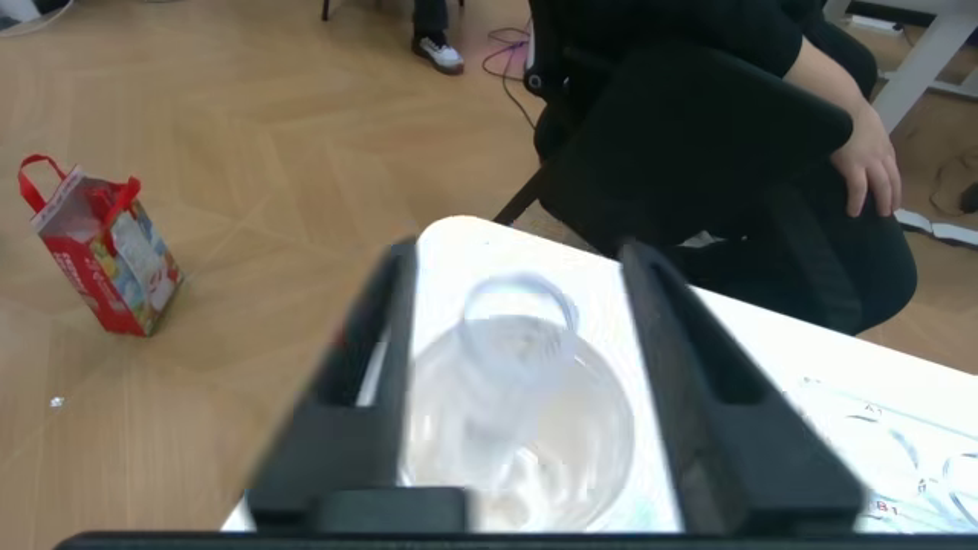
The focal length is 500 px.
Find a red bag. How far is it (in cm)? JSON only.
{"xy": [104, 251], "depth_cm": 88.6}
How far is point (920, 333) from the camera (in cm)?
116.7
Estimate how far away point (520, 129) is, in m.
1.625
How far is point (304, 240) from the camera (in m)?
1.276
